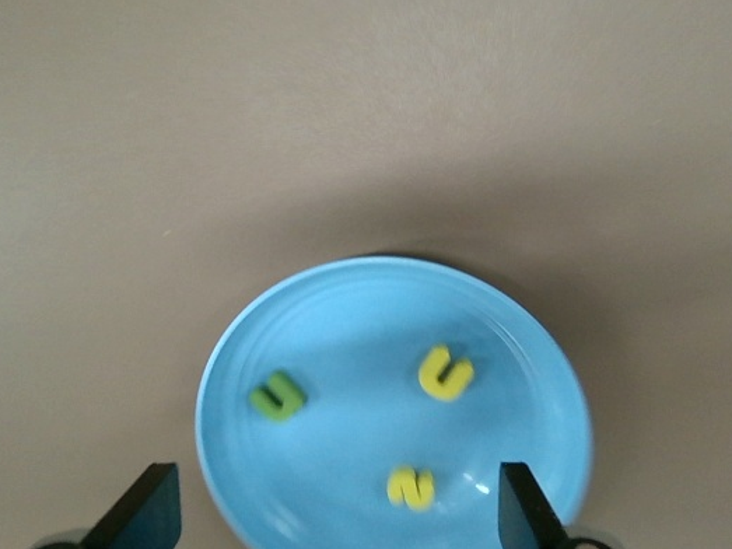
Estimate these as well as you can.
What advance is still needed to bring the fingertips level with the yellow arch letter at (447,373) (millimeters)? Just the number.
111
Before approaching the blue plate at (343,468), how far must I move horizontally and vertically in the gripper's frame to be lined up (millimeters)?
left by 7, then down by 57
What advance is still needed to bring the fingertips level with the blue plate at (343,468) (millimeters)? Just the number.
126
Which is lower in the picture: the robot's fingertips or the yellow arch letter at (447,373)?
the robot's fingertips
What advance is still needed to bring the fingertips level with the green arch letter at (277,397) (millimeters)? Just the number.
124
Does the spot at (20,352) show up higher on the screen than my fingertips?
yes
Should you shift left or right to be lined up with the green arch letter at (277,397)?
left
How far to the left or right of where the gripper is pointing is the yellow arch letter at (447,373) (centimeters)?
right by 4.6
